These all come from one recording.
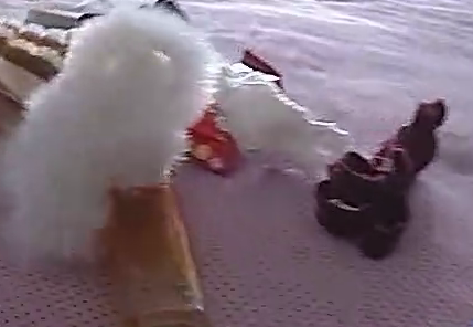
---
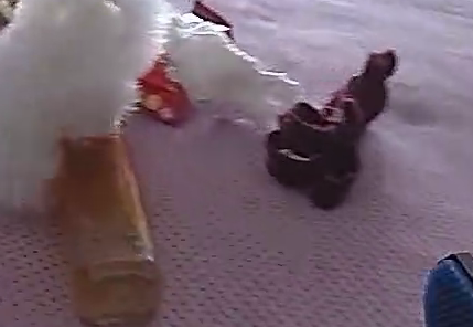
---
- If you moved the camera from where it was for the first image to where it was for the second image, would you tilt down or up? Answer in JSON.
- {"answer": "down"}
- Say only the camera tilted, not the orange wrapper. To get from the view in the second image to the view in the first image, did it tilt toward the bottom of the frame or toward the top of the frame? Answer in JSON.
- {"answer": "toward the top of the frame"}
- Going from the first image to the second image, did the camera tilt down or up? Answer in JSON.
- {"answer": "down"}
